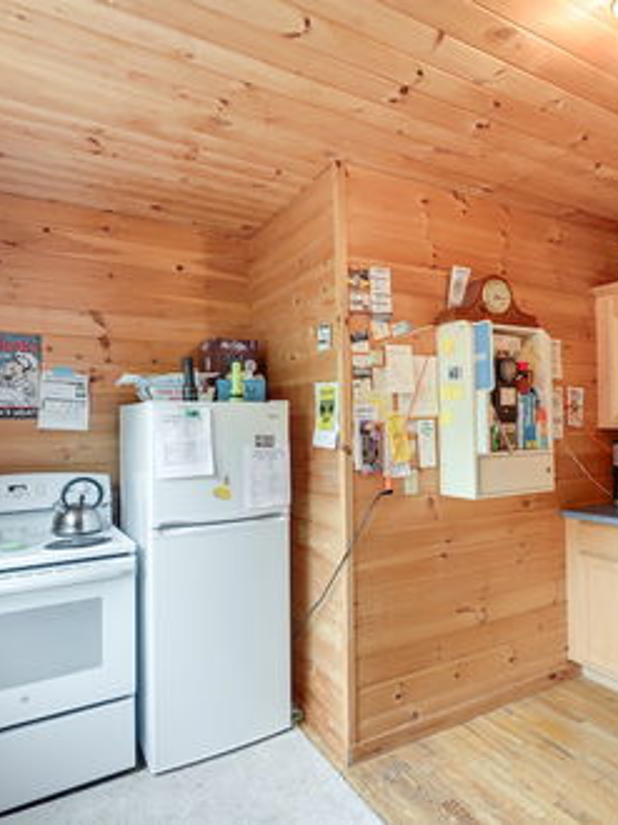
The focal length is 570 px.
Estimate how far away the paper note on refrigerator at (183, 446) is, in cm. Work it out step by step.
Opposite edges: (183, 404), (183, 479)
Real size ≈ 29.6 cm
Apparent size = 479 − 404 = 75 px
Depth = focal length × real size ÷ apparent size = 570 × 29.6 ÷ 75 = 225.0 cm
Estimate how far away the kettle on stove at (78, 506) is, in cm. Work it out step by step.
Opposite edges: (78, 476), (78, 536)
Real size ≈ 25.5 cm
Apparent size = 536 − 476 = 60 px
Depth = focal length × real size ÷ apparent size = 570 × 25.5 ÷ 60 = 242.2 cm
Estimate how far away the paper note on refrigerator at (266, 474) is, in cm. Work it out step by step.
Opposite edges: (266, 447), (266, 510)
Real size ≈ 26.8 cm
Apparent size = 510 − 447 = 63 px
Depth = focal length × real size ÷ apparent size = 570 × 26.8 ÷ 63 = 242.5 cm
